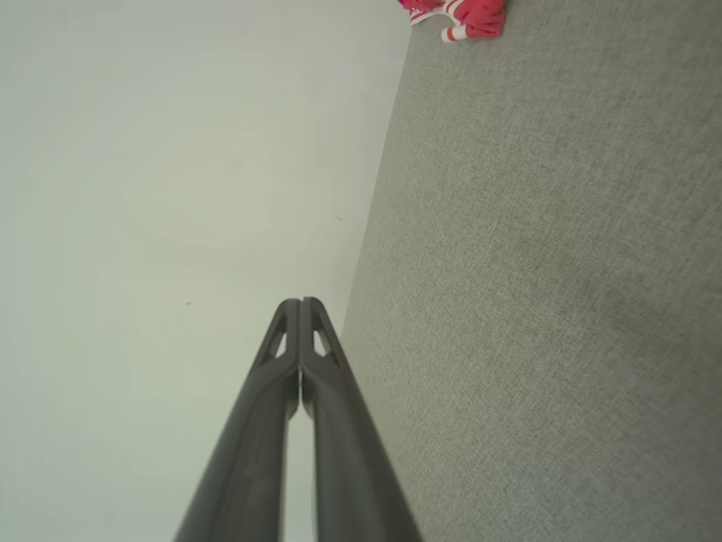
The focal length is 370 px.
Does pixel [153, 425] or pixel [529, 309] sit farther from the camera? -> pixel [153, 425]
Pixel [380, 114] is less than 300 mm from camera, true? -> No
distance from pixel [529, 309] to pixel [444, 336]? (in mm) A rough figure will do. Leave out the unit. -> 74
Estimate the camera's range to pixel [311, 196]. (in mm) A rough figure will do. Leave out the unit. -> 586
